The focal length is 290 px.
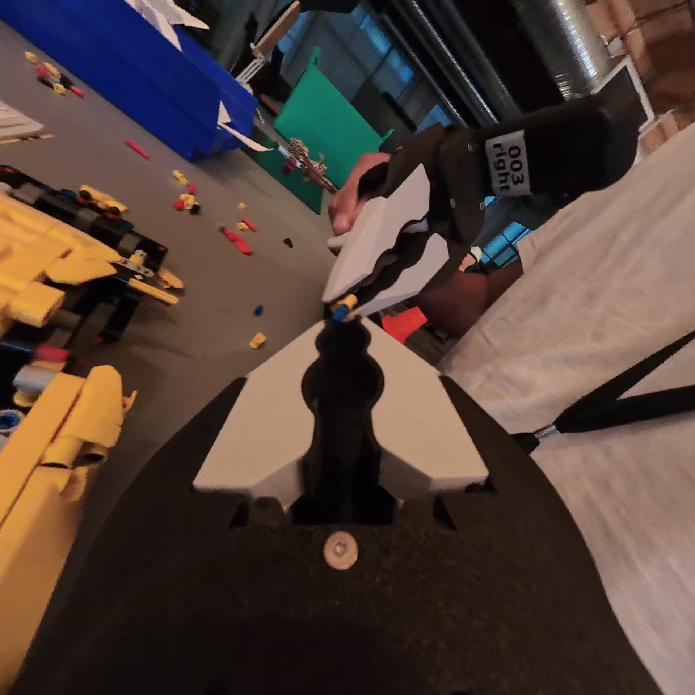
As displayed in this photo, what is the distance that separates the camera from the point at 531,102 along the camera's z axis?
3998 mm

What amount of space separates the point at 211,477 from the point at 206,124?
0.464 meters

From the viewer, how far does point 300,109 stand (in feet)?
3.774

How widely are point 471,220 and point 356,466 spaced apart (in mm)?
194

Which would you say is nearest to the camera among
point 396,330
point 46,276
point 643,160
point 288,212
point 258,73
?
point 46,276

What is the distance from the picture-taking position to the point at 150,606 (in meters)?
0.043

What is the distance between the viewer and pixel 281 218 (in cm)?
51.0

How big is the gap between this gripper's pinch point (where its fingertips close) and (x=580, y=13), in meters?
4.115

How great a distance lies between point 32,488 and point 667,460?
0.284 meters

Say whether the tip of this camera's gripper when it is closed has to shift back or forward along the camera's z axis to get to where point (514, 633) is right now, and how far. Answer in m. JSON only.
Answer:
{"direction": "back", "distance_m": 0.111}

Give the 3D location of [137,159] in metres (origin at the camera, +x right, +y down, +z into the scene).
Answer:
(-0.228, -0.204, 0.316)

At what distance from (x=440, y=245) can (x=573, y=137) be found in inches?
3.26

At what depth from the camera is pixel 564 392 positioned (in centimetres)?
22.3

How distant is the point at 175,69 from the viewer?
338mm

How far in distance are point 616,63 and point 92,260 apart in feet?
14.414

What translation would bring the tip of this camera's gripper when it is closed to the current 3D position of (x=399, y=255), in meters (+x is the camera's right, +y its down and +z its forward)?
(0.035, -0.048, 0.046)

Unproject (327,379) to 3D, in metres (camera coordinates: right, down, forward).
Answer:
(-0.018, 0.028, 0.261)

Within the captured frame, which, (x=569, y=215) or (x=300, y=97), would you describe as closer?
(x=569, y=215)

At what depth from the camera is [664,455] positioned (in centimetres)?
17.0

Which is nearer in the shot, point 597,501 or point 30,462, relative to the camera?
point 30,462

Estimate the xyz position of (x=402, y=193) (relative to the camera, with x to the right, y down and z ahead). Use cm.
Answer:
(3.1, -8.7, 16.5)

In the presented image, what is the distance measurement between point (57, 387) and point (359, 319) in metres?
0.112

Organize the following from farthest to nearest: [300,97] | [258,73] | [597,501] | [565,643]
[258,73]
[300,97]
[597,501]
[565,643]

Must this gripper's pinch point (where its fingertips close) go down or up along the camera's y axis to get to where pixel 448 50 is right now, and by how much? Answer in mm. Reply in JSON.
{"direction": "up", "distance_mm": 4326}

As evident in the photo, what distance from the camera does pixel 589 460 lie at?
0.632ft

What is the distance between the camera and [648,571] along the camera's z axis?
15.0 cm

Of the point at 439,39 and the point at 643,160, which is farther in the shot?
the point at 439,39
